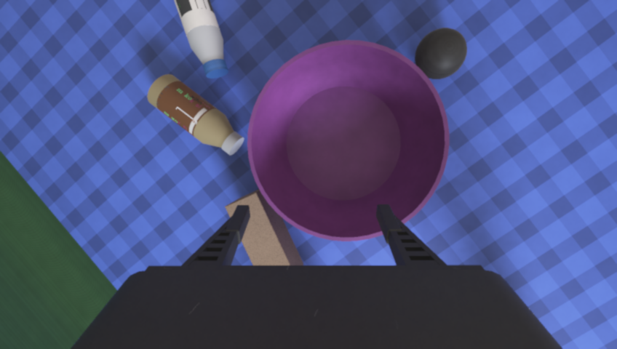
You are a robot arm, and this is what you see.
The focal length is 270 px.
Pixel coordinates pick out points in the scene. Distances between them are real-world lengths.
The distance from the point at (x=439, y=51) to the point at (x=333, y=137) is 6 in.
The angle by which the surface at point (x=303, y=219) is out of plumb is 8°.
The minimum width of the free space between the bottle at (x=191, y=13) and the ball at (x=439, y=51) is 9 in.
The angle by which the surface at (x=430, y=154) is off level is 79°.
